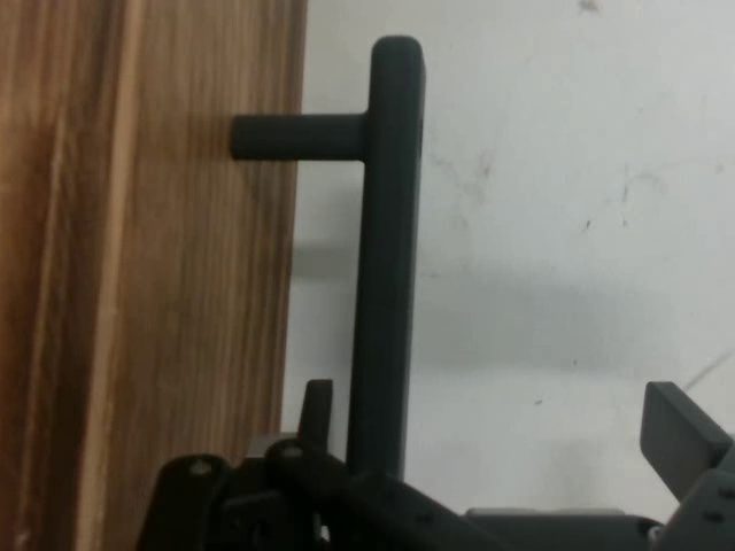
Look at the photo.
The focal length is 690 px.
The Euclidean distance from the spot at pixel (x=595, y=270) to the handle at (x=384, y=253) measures 9.3 cm.
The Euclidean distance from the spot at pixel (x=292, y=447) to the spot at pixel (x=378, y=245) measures 8.0 cm.
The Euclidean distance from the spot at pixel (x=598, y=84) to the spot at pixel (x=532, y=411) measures 12.2 cm.
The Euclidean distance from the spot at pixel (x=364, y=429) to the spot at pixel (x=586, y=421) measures 9.3 cm.
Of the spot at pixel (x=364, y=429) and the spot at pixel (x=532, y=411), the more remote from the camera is the spot at pixel (x=532, y=411).
